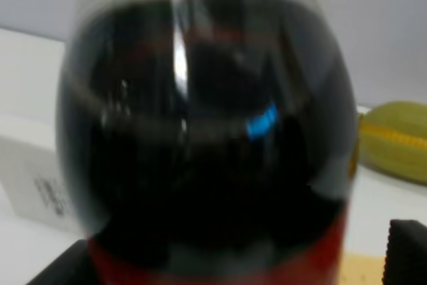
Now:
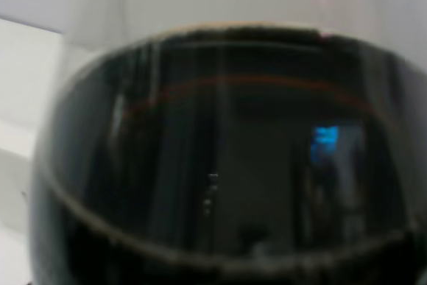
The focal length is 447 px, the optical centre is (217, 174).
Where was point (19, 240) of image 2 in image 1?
[31, 228]
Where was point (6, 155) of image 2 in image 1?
[20, 147]
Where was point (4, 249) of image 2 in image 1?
[18, 236]
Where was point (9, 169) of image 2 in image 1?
[23, 160]
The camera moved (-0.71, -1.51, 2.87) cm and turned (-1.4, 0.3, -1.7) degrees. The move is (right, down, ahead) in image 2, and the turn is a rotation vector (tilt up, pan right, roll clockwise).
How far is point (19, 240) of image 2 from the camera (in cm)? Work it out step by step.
Same point in image 1: (31, 228)
Lens distortion: small
Corrected for the turn = (31, 228) rotated by (1.4, -0.3, 1.7) degrees = (27, 211)
Disparity in y = 211 − 240 = -29 px
Pixels from centre = 211 − 174 = 37 px
Depth = (focal length × move down − pixels from centre × move ahead) / disparity = (447 × (-1.51) − 37 × 2.87) / (-29) = (-674.97 − 106.19) / (-29) = -781.16 / (-29) = 26.9 cm
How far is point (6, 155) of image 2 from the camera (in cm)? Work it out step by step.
Same point in image 1: (20, 147)
Lens distortion: small
Corrected for the turn = (20, 147) rotated by (1.4, -0.3, 1.7) degrees = (18, 130)
Disparity in y = 130 − 155 = -25 px
Pixels from centre = 130 − 174 = -44 px
Depth = (focal length × move down − pixels from centre × move ahead) / disparity = (447 × (-1.51) − (-44) × 2.87) / (-25) = (-674.97 − (-126.28)) / (-25) = -548.69 / (-25) = 21.9 cm
